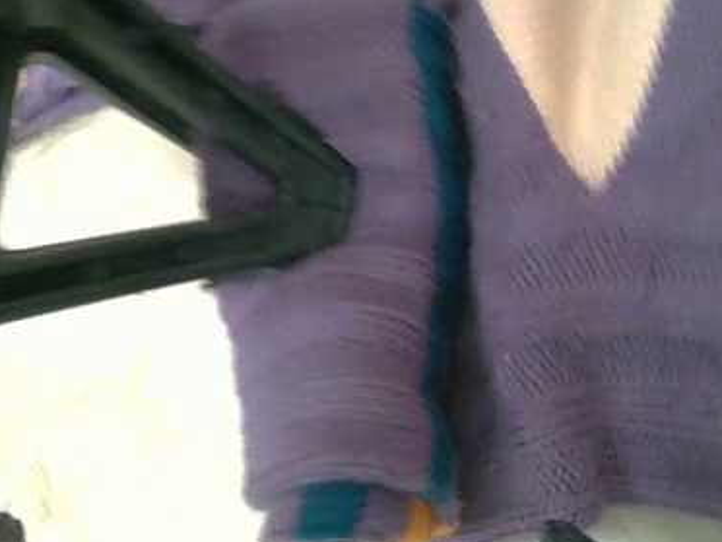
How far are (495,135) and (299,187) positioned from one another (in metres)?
0.034

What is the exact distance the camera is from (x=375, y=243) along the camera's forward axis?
13.0 centimetres

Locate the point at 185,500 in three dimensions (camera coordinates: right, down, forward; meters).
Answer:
(-0.045, 0.059, 0.191)

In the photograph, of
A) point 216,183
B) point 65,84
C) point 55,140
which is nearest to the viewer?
point 216,183

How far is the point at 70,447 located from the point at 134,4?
0.552 ft

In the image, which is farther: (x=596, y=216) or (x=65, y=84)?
(x=65, y=84)

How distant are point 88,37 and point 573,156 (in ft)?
0.247

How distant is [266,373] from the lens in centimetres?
12.7

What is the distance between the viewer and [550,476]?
0.116 metres

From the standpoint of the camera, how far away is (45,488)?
9.52 inches

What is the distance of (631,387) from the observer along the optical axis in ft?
0.387

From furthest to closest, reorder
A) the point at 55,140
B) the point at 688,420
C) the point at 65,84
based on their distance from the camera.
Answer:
the point at 55,140 > the point at 65,84 > the point at 688,420

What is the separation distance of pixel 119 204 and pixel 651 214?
175 mm

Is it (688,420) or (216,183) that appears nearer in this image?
(688,420)

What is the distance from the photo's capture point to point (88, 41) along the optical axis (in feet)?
0.360

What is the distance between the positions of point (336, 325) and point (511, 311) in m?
0.028

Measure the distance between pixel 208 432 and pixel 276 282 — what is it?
7.4cm

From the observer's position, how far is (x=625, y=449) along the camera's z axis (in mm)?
117

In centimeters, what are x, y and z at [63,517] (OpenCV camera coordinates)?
(-9.4, 7.8, 23.0)

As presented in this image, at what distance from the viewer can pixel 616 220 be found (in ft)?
0.391

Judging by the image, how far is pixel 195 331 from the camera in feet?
0.662

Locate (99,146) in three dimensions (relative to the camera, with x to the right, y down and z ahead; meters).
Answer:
(-0.091, -0.044, 0.260)
